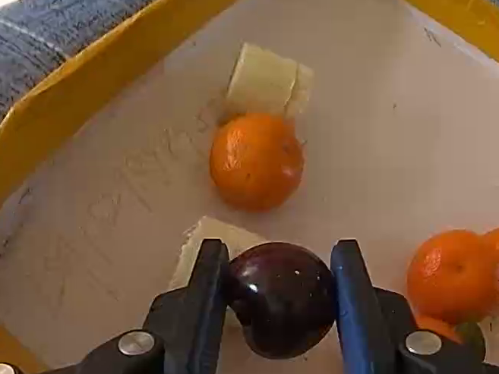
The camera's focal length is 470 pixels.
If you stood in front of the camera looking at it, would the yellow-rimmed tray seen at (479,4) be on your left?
Yes.

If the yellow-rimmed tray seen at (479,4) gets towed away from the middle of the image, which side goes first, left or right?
Right.

